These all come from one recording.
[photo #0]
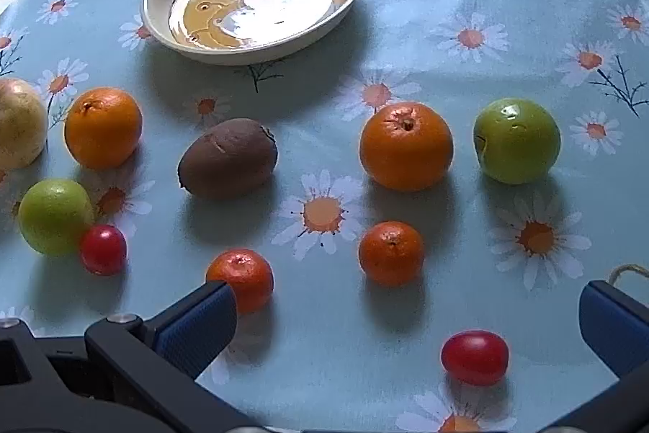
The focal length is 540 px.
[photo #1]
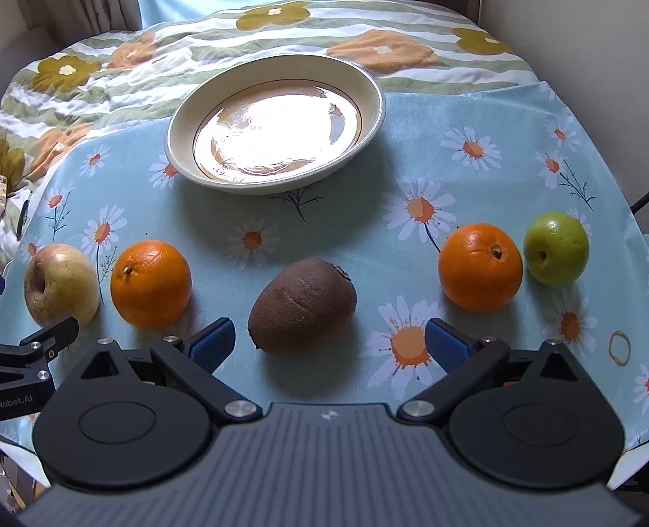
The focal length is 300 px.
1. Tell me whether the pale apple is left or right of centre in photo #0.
left
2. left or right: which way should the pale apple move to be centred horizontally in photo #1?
left
